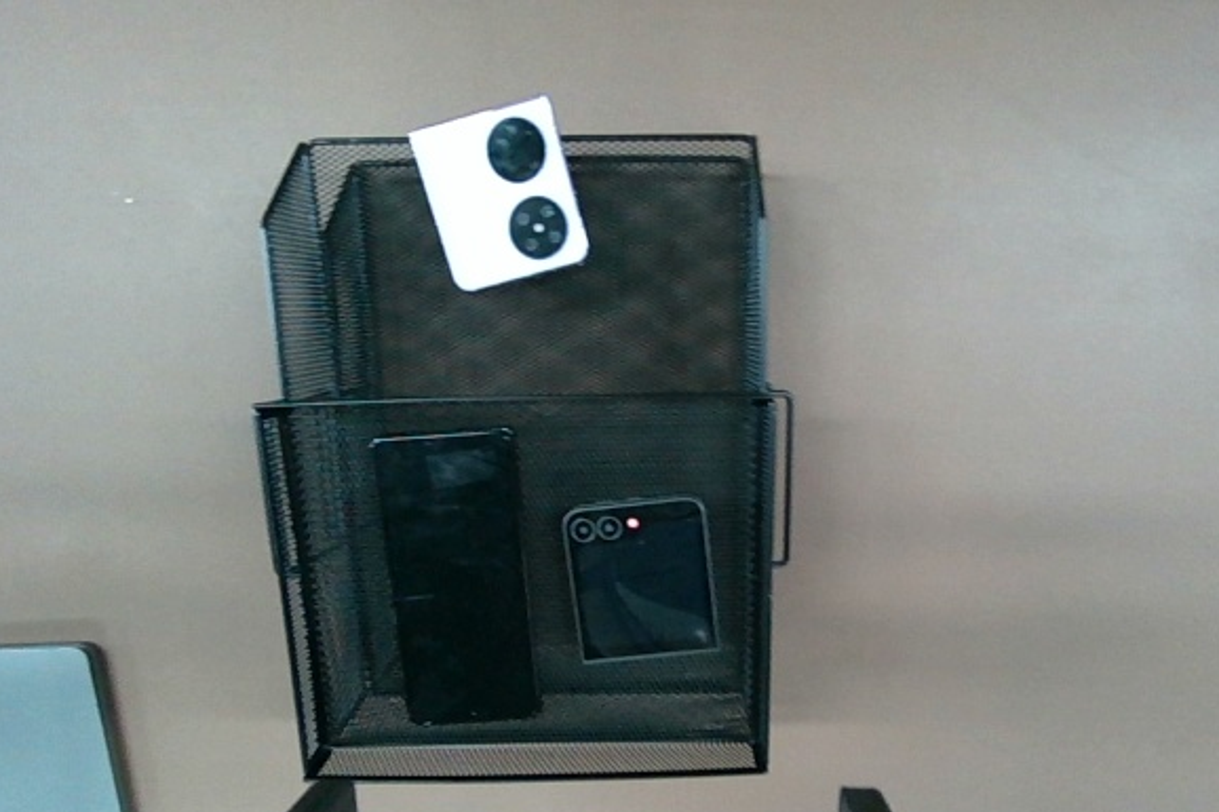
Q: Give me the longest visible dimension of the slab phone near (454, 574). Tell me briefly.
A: About 15.3 centimeters.
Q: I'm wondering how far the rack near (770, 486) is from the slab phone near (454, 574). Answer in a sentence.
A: They're about 16.6 centimeters apart.
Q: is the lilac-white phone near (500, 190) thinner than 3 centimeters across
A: nope
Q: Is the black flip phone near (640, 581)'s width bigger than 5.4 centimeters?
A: yep
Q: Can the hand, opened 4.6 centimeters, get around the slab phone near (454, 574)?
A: nope
